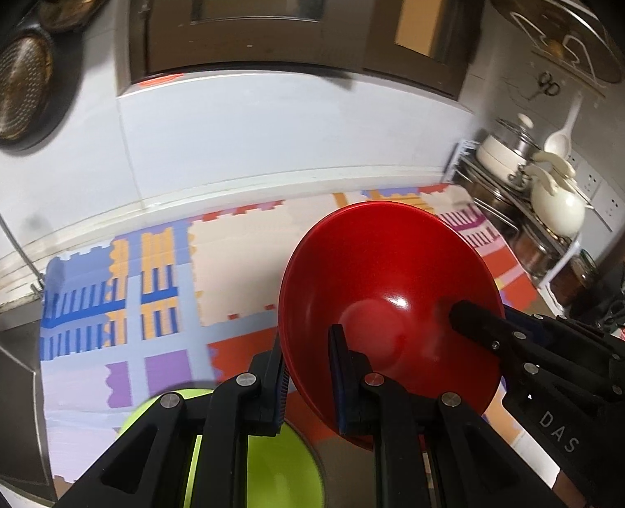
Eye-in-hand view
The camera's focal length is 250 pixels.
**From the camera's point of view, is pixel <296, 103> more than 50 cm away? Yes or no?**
No

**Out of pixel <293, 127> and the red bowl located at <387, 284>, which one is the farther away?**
Pixel <293, 127>

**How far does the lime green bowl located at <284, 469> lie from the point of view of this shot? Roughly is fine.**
17 cm

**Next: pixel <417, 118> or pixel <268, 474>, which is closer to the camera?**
Pixel <268, 474>

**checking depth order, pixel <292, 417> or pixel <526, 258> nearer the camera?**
Pixel <292, 417>

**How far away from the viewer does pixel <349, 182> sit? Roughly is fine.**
49 cm

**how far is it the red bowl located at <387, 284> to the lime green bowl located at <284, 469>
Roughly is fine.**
19 cm

